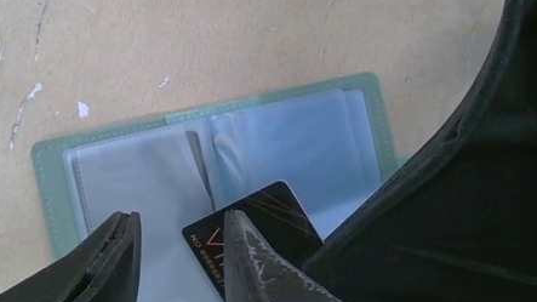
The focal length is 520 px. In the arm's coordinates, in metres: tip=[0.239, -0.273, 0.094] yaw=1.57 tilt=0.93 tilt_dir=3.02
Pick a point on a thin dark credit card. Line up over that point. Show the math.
Thin dark credit card: pixel (269, 206)
Where the gripper would land: (160, 209)
Gap right in the image ≈ 0.047 m
Gap up in the image ≈ 0.001 m
Image right, in the arm's axes = (cos(yaw), sin(yaw)) = (cos(1.57), sin(1.57)) = (0.001, 1.000)
Image up, in the arm's axes = (-sin(yaw), cos(yaw)) = (-1.000, 0.001)
Move = gap right * image right + gap up * image up = 0.047 * (0.001, 1.000) + 0.001 * (-1.000, 0.001) = (-0.001, 0.047) m
Goal = tip + move = (0.239, -0.273) + (-0.001, 0.047) = (0.238, -0.226) m
Distance to move = sqrt((-0.001)^2 + 0.047^2) = 0.047 m
Lined up to begin with (within 0.02 m)? 0.047 >= 0.02, so no
